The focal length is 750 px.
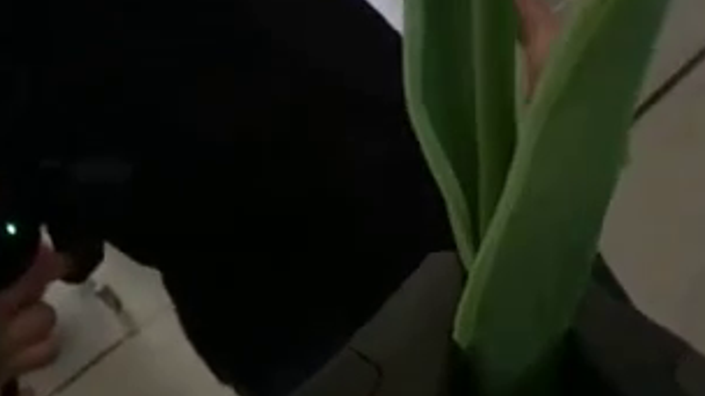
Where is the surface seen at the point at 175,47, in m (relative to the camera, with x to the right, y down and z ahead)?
(-0.121, -0.104, 0.528)

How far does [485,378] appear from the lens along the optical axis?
8.1 centimetres

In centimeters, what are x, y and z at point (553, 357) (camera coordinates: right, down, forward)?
(2.2, 1.7, 8.2)

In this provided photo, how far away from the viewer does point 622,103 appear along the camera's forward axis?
0.241 feet

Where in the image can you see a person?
[26,82]

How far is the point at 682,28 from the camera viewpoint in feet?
10.681

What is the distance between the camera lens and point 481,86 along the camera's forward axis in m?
0.086

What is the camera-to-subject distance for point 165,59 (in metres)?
0.525

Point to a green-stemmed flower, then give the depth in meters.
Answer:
[488,10], 0.083 meters

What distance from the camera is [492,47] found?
0.084 meters

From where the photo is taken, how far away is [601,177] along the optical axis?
0.249ft

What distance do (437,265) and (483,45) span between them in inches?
1.24

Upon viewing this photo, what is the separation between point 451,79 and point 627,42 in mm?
25

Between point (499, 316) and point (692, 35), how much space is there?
343.9cm

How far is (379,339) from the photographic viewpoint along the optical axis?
0.254ft
